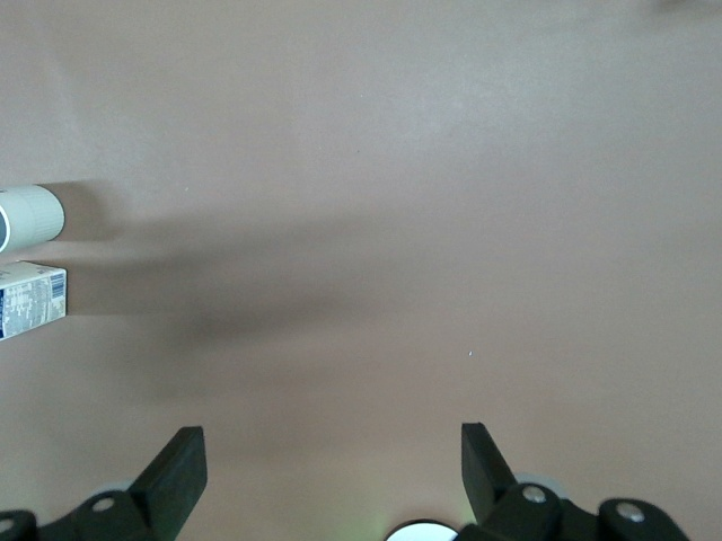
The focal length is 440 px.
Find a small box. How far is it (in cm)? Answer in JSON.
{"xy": [35, 302], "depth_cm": 55.2}
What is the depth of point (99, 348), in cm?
63.3
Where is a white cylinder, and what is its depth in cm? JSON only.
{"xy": [27, 221], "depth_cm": 51.7}
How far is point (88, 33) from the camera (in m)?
0.521
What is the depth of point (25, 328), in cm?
54.3
